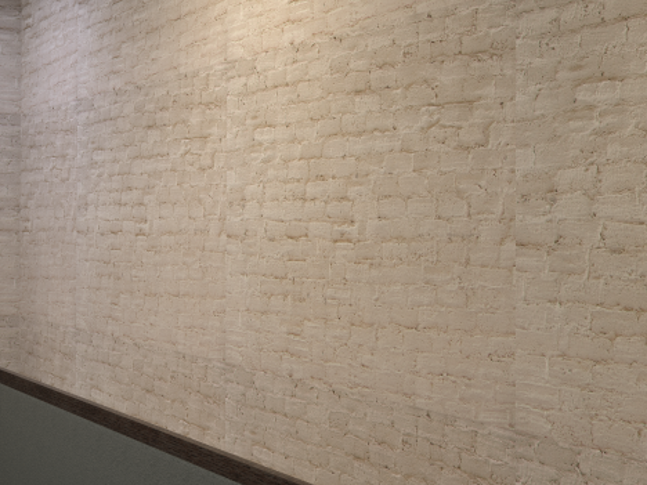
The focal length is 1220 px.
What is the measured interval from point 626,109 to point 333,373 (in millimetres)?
2277

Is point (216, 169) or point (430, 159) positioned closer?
point (430, 159)

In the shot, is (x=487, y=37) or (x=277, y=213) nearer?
(x=487, y=37)

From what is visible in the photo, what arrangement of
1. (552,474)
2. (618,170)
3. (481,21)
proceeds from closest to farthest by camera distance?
(618,170), (552,474), (481,21)

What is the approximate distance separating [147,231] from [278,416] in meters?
2.05

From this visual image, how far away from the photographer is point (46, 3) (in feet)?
32.8

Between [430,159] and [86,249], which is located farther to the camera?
[86,249]

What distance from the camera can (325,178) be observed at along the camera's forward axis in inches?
247

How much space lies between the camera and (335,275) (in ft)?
20.4

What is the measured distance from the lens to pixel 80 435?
121 inches

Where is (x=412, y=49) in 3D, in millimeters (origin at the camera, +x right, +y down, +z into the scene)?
(402, -883, 5636)

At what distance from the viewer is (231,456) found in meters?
2.73

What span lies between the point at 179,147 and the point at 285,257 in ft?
4.98

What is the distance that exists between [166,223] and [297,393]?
191cm

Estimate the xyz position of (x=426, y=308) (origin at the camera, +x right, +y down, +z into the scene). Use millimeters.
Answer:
(453, 294, 5564)

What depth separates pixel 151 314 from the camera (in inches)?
321

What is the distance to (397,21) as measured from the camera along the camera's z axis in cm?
573

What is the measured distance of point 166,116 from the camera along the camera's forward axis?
7.94 m

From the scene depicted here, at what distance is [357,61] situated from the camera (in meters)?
6.02

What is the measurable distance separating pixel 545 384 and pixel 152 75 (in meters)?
4.13

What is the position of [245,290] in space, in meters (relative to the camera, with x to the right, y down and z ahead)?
(-0.45, 0.28, 7.02)

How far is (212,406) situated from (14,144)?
4.22 m

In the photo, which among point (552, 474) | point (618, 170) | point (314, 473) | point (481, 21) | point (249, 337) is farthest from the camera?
point (249, 337)
